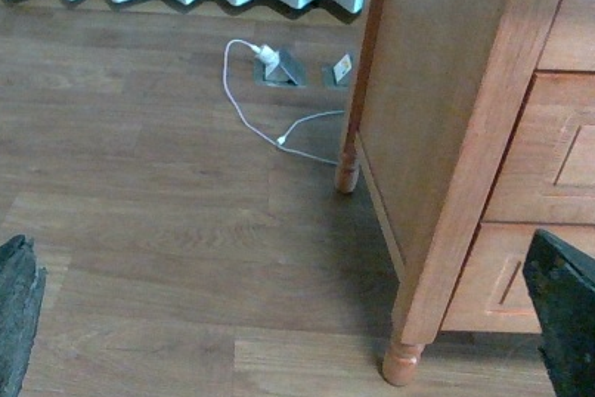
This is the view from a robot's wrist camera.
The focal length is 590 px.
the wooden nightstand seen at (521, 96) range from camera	45.2 centimeters
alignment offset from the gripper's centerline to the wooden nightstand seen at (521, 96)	right: 22.5 centimeters, then down: 12.9 centimeters
